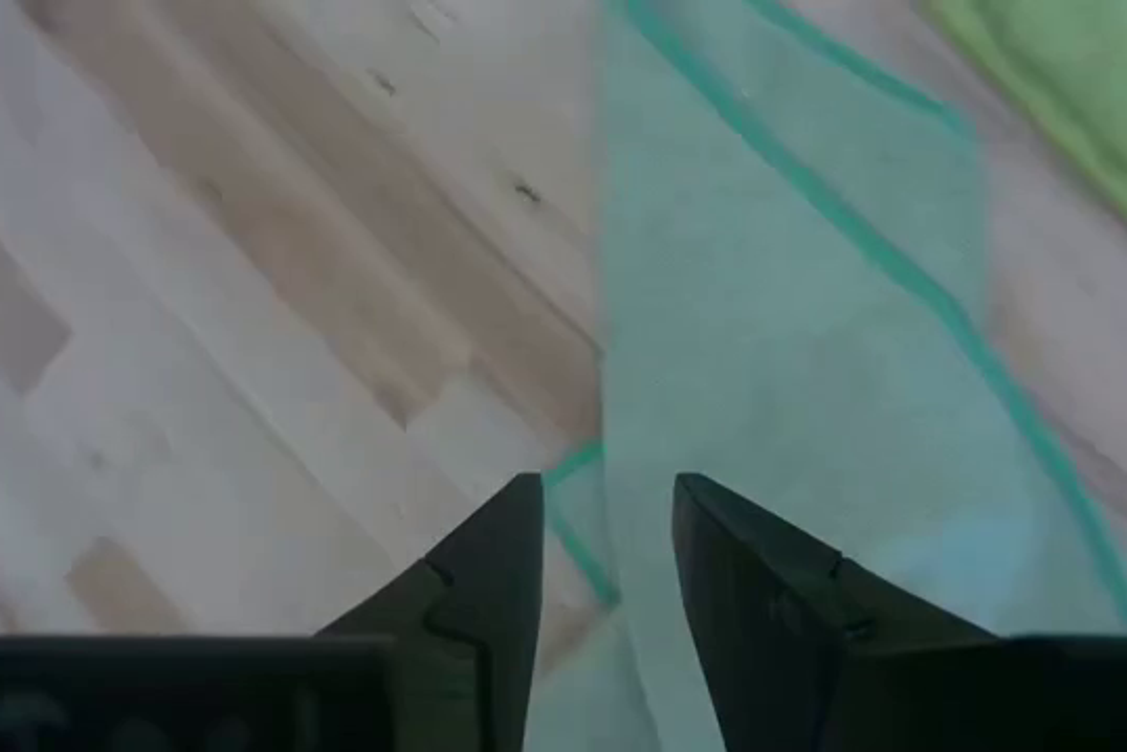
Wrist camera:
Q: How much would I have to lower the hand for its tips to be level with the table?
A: 14.8 centimeters
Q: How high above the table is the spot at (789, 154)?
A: 0.0 centimeters
